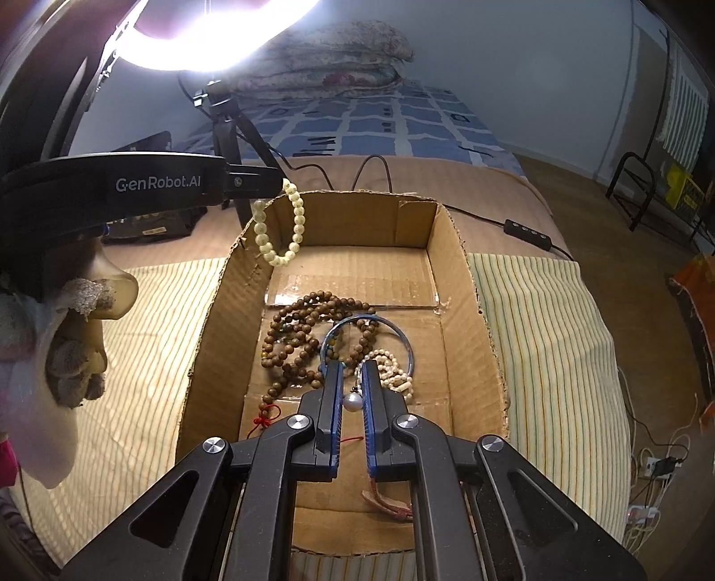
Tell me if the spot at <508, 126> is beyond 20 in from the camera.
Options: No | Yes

Yes

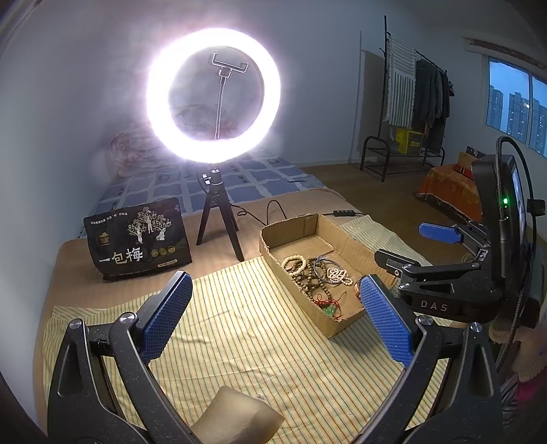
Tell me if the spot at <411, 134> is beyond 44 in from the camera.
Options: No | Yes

Yes

